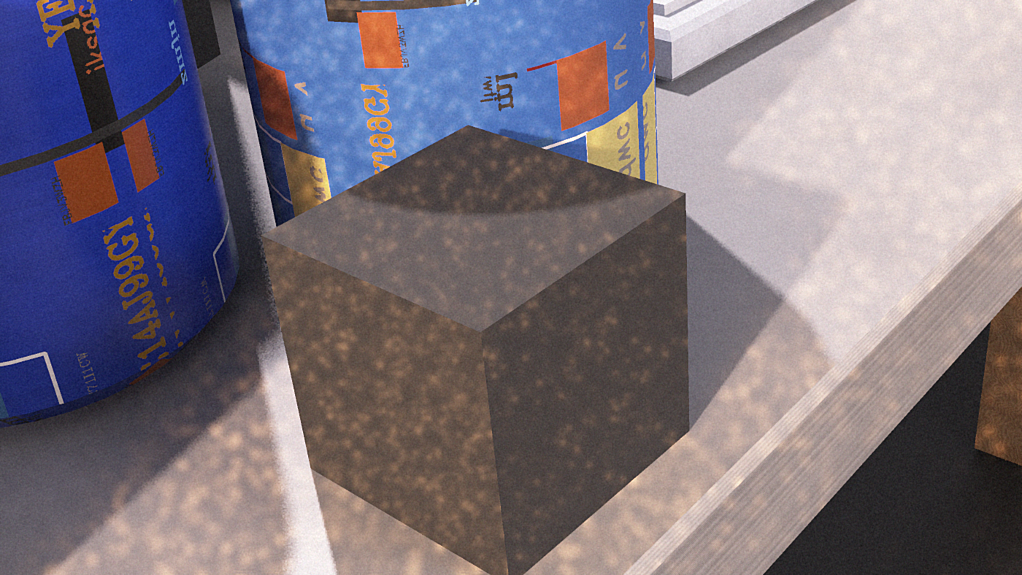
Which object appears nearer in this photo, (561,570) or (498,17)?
(561,570)

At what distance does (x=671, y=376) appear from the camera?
8.19 inches

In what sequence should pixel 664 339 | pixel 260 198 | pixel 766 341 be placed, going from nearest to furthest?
pixel 664 339 → pixel 766 341 → pixel 260 198

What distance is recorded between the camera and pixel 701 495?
20.5 cm

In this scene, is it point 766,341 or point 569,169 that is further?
point 766,341

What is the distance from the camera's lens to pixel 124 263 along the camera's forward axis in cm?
22.6

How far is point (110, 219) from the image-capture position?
22.2 centimetres

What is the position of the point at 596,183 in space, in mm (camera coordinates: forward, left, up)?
(200, -13, 16)

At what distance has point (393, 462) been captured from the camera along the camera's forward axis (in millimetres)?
198

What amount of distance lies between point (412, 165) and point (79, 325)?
0.214 ft

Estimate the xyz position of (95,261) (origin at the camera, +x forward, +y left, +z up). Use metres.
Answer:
(0.222, 0.070, 0.004)

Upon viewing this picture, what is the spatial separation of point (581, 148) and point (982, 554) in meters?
1.370

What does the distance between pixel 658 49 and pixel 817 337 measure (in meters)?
0.121

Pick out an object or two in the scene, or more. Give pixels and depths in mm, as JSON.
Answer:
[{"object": "cube", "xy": [487, 340], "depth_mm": 169}]

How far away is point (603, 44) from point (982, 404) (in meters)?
1.464

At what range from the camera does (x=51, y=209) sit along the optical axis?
0.701ft

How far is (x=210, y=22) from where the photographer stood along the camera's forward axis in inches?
14.86

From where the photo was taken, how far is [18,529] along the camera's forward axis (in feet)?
0.694
